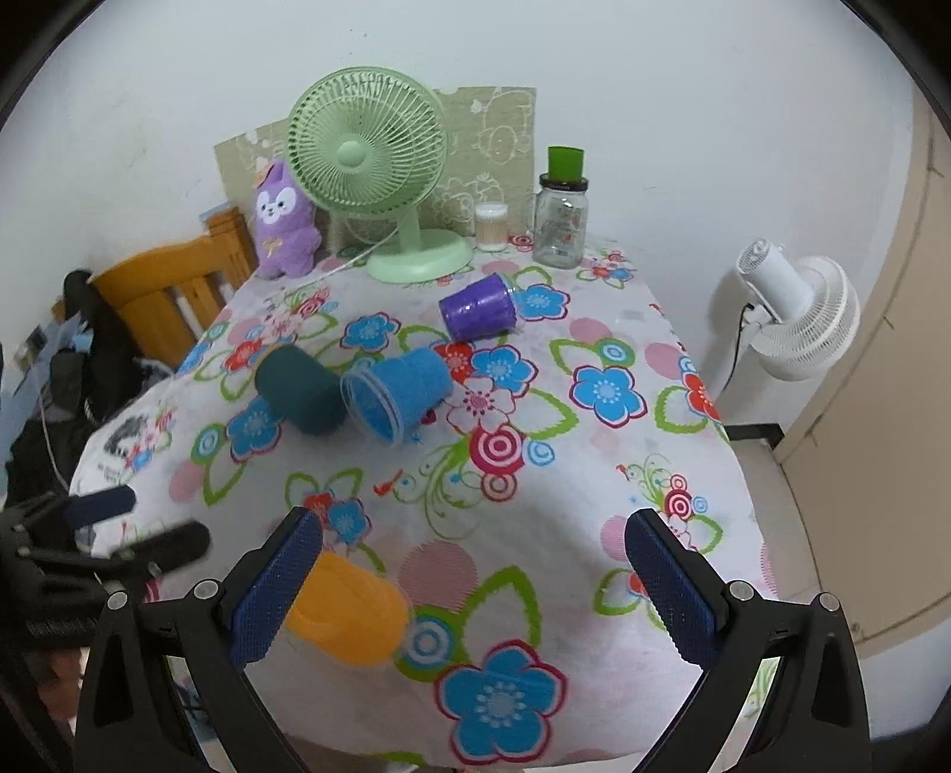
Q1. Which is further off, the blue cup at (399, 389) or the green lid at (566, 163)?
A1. The green lid

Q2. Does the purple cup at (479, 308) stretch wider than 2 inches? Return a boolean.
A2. True

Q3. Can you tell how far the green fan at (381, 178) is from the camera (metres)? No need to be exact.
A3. 0.37 metres

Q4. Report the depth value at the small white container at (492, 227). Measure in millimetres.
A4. 547 millimetres

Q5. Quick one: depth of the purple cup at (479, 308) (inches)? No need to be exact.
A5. 15 inches

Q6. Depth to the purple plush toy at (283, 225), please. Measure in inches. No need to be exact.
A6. 20 inches

